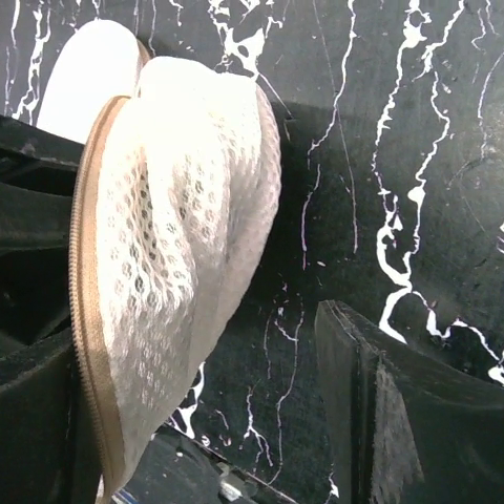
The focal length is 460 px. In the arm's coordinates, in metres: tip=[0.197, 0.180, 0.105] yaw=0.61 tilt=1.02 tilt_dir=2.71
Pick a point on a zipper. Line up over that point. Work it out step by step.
Zipper: at (91, 351)
Going straight down, the gripper lands at: (223, 309)
Offset right in the picture: about 0.007 m, after correcting for the viewing angle (in raw pixels, the point is left of the landing spot)
Offset up in the picture: about -0.002 m
Picture right, in the arm's axes = (cos(yaw), sin(yaw)) = (cos(0.61), sin(0.61)) = (0.820, 0.573)
Picture up, in the arm's axes = (-sin(yaw), cos(yaw)) = (-0.573, 0.820)
Move = offset right * picture right + offset up * picture up = 0.007 * (0.820, 0.573) + (-0.002) * (-0.573, 0.820) = (0.007, 0.002) m
Goal = tip + move = (0.197, 0.180) + (0.007, 0.002) = (0.204, 0.182) m
Distance to move = sqrt(0.007^2 + 0.002^2) = 0.007 m
Already lined up (within 0.02 m)? 0.007 < 0.02, so yes
